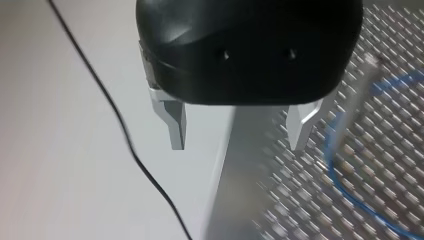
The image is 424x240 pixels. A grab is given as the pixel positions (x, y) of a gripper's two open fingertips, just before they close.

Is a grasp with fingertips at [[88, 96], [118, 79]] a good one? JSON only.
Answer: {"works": true}

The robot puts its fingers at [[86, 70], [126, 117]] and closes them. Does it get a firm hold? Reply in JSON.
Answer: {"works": true}

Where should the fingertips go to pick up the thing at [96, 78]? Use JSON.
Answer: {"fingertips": [[95, 98], [117, 85]]}

